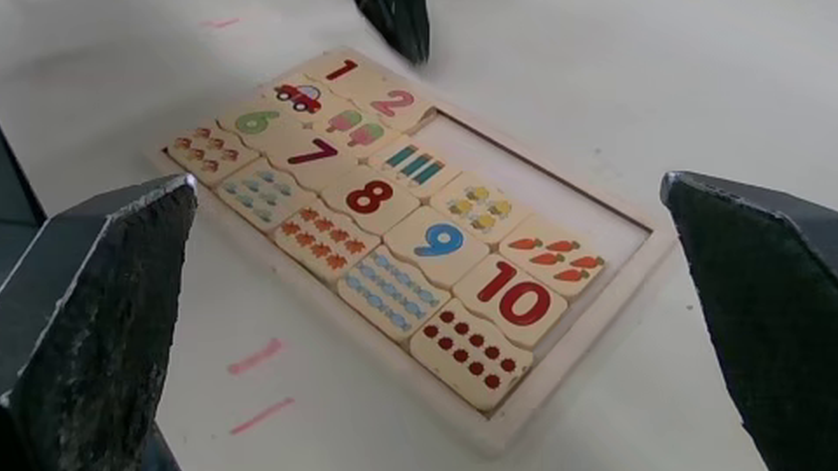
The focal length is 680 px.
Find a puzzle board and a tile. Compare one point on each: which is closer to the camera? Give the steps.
Puzzle board: at (475, 269), depth ≈ 26.2 cm
Tile: at (460, 348), depth ≈ 23.6 cm
Comparison: 23.6 < 26.2
Answer: tile
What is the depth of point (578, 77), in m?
0.362
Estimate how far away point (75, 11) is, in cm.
41.0
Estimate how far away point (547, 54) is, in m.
0.377
